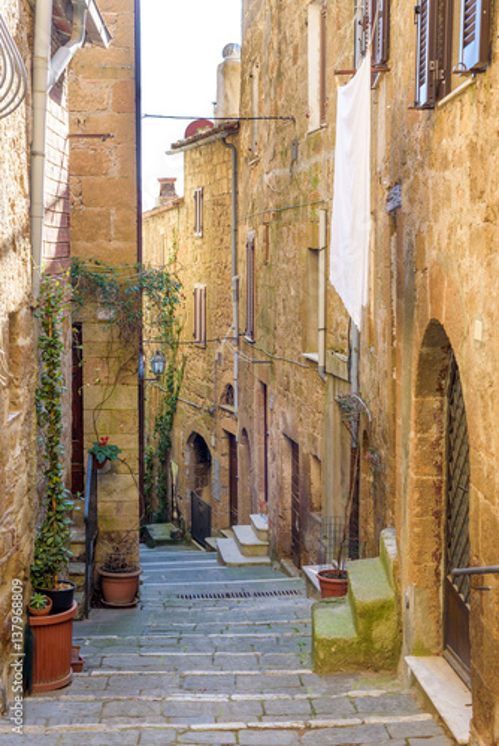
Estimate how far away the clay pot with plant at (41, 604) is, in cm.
625.8
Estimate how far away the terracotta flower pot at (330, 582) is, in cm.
840.6
